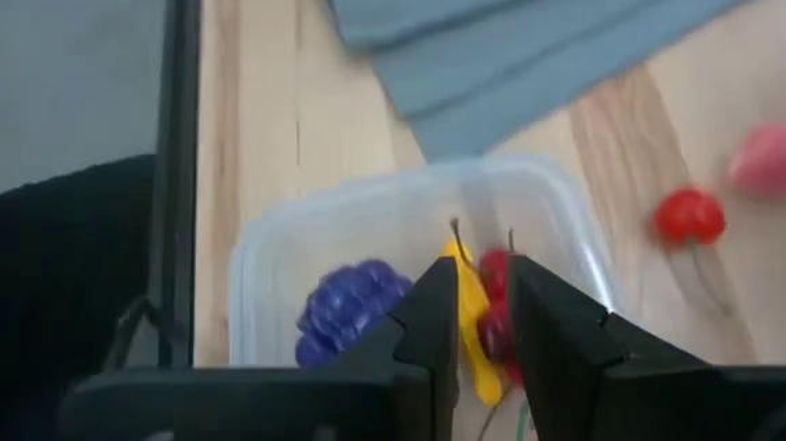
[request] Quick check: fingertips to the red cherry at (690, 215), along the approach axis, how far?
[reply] ~2.7 inches
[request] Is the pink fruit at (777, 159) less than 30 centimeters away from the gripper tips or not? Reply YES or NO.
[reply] YES
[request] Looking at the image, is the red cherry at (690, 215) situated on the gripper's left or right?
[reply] right
